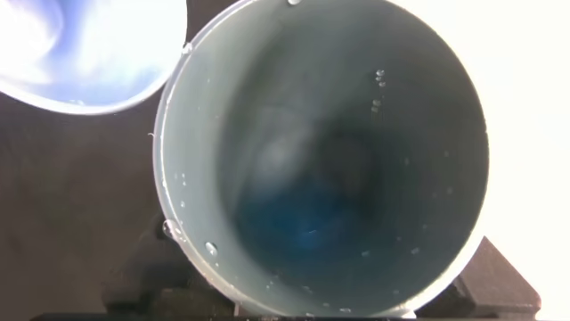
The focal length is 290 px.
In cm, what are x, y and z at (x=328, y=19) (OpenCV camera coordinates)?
(1.2, -3.8, 7.6)

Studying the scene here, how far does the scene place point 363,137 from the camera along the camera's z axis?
119mm

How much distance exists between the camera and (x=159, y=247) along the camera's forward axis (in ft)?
0.25

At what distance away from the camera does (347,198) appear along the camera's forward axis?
138 millimetres

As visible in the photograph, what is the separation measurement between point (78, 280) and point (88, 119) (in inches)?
4.63

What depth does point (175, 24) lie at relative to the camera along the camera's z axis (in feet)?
0.39

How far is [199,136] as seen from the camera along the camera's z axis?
81mm

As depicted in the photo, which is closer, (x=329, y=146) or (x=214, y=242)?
(x=214, y=242)

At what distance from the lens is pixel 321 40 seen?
8.3 cm

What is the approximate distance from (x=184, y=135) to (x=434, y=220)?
0.229 feet

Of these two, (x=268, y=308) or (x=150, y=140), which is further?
(x=150, y=140)

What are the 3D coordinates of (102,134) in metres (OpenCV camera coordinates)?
(-0.123, -0.020, 0.196)

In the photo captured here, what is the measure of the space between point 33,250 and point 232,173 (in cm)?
16.4

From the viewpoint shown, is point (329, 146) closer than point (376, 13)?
No

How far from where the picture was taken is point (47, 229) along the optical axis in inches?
7.25

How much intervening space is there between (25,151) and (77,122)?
31 mm

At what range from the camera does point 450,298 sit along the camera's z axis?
68 mm
